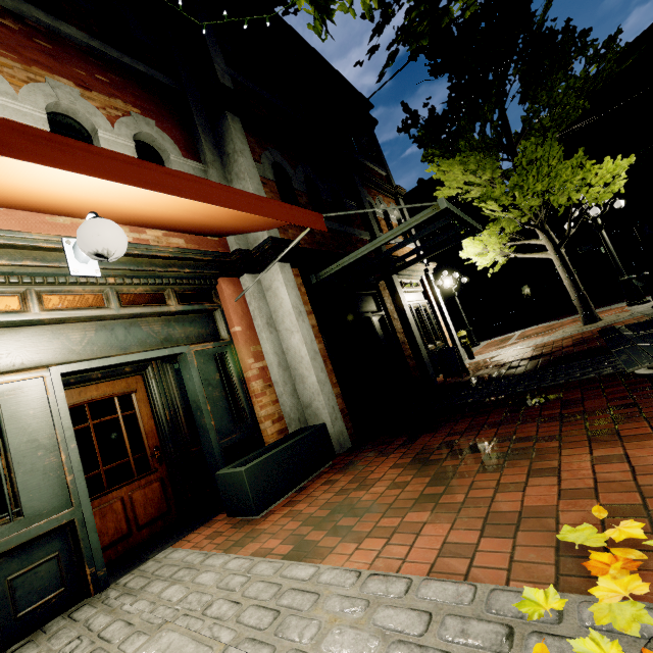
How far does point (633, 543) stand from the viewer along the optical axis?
1.52 m

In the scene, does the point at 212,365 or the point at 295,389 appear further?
the point at 295,389

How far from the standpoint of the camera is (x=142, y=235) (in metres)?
4.29

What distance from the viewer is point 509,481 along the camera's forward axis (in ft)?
7.95

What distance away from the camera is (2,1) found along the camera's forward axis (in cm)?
390

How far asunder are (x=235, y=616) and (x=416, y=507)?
141 centimetres

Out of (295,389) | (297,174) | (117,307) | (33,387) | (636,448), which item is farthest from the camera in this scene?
(297,174)

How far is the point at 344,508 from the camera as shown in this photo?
9.66 ft

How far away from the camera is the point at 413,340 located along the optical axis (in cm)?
818

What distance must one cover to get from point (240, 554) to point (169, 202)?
3234 millimetres

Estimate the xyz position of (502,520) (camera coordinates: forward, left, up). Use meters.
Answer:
(2.01, -1.08, -1.20)

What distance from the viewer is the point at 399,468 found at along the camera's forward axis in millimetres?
3416

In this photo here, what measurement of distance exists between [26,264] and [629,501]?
505 centimetres

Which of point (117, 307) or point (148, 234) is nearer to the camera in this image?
point (117, 307)

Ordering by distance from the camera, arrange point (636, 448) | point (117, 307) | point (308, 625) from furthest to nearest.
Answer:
1. point (117, 307)
2. point (636, 448)
3. point (308, 625)

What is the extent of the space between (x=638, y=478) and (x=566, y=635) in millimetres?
1279

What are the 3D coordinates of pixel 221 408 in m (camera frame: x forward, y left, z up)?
(4.48, 1.44, -1.13)

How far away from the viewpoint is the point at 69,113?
4.23 metres

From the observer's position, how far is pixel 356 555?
217cm

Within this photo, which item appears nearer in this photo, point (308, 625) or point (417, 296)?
point (308, 625)

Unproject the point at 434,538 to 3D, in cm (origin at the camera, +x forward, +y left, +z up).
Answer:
(206, -68, -134)

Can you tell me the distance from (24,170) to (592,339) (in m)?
9.06

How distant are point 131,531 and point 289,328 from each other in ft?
11.0
